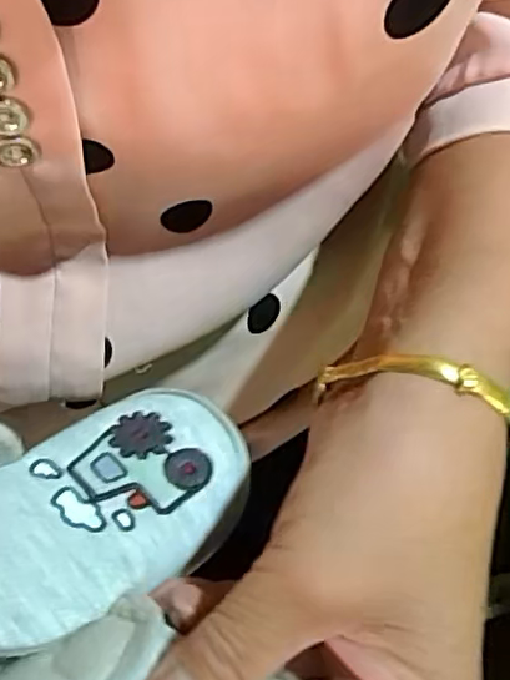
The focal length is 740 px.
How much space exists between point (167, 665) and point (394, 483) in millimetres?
73

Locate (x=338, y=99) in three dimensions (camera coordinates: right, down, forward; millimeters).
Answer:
(22, -64, 205)

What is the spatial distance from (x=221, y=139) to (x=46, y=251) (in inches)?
3.15

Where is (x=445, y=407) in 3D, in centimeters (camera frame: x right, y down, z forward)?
(4.6, 1.7, 18.7)

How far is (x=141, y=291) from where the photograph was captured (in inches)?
10.40

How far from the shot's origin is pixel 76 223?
244 mm

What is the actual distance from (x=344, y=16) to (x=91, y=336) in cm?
13.3

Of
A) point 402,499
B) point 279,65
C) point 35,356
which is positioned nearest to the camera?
point 402,499

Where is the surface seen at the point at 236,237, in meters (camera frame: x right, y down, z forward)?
(-0.007, -0.035, 0.259)

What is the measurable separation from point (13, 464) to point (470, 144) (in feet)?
0.586

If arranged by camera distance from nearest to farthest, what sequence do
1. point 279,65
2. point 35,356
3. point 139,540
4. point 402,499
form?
point 402,499, point 279,65, point 139,540, point 35,356

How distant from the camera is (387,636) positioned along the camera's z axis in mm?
177

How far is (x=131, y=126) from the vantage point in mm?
206

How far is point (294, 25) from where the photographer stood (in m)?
0.188

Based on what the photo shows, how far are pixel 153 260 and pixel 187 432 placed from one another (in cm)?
6.3

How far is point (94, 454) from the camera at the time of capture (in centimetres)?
23.7

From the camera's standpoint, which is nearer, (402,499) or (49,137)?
(402,499)

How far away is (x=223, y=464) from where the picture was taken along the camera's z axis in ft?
0.787

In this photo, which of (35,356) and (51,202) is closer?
(51,202)

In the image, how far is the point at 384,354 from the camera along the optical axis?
0.203 metres

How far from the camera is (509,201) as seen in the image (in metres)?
0.222

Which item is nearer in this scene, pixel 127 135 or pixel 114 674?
pixel 114 674

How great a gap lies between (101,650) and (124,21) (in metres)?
0.160
